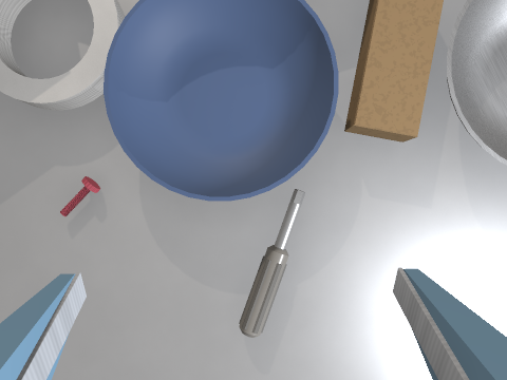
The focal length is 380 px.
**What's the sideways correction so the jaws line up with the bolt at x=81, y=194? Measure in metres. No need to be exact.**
Left: 0.12 metres.

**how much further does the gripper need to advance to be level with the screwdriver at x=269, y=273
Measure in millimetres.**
140 millimetres.

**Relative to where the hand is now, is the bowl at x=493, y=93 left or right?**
Right.

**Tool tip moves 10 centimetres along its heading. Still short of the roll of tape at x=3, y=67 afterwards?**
Yep.

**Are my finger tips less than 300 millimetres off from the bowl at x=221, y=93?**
Yep.

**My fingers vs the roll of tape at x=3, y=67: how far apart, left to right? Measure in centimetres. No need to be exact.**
Left: 17 centimetres.

